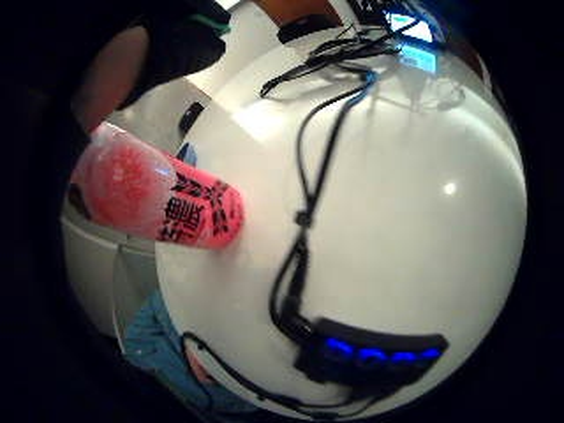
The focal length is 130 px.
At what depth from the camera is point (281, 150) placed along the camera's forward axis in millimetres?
127

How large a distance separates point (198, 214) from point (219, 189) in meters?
0.03

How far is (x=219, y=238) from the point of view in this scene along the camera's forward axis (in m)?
0.12

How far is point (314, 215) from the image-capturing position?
0.09 meters

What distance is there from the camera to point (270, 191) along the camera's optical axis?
0.12 meters

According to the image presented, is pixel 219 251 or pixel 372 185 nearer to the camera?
pixel 372 185

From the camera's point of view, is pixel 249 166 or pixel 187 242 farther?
pixel 249 166

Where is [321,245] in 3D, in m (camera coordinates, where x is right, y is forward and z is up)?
(0.022, 0.080, -0.027)

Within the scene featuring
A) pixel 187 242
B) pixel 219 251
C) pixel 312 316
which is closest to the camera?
pixel 312 316

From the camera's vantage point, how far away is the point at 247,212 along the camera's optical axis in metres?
0.13

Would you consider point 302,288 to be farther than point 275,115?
No

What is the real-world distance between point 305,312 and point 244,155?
0.18 meters

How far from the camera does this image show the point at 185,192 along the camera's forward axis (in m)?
0.08

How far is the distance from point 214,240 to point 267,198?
0.209 ft

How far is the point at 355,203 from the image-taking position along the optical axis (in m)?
0.08

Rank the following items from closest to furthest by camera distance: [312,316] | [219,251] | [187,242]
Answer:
[312,316]
[187,242]
[219,251]

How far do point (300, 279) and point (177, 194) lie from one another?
102mm

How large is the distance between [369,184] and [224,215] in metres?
0.12

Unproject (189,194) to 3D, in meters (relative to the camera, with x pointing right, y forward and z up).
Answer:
(-0.072, 0.086, 0.007)

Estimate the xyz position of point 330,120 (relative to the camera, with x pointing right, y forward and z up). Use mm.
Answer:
(40, 104, 75)

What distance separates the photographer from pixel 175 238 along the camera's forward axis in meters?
0.08

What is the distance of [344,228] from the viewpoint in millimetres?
76

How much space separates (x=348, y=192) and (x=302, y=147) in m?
0.06
